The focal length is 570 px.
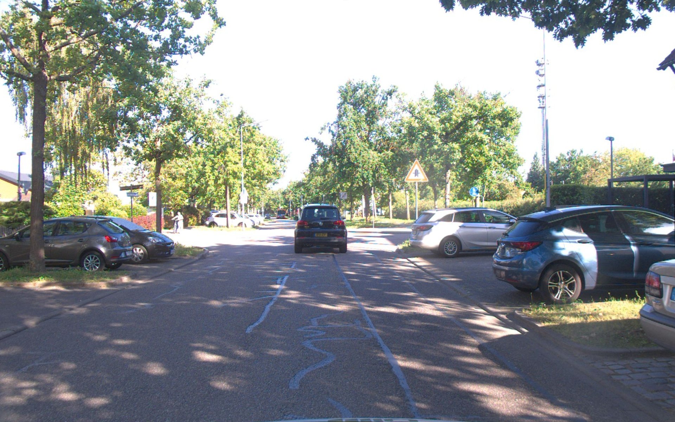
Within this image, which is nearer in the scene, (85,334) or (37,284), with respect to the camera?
(85,334)

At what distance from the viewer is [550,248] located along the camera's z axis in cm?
891

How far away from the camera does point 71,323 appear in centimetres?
851

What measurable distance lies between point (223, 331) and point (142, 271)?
9416 millimetres

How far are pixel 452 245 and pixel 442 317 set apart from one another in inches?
381

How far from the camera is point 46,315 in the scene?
9.17 m

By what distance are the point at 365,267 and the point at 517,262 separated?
6253 mm

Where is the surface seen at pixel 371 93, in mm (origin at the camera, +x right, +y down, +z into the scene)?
(2339, -8987, 46995)

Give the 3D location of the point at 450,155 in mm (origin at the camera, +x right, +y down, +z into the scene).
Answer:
(4017, -1854, 21175)

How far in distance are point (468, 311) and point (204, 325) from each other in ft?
12.9

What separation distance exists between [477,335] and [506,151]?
3741 cm

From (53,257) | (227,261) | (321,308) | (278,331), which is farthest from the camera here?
(227,261)

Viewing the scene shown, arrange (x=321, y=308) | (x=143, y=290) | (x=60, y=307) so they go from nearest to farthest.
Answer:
(x=321, y=308), (x=60, y=307), (x=143, y=290)

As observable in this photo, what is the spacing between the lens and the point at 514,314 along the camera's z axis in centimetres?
833

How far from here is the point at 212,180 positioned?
45.3 meters

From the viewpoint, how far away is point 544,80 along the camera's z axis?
22547mm

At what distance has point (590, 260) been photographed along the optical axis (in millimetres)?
8854

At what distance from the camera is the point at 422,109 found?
2150 centimetres

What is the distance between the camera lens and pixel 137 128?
67.6 ft

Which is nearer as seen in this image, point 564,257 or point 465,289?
point 564,257

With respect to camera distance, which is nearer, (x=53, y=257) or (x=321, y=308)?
(x=321, y=308)

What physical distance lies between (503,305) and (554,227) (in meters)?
1.43

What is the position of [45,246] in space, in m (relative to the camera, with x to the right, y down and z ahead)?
(-7.04, 0.88, 13.43)
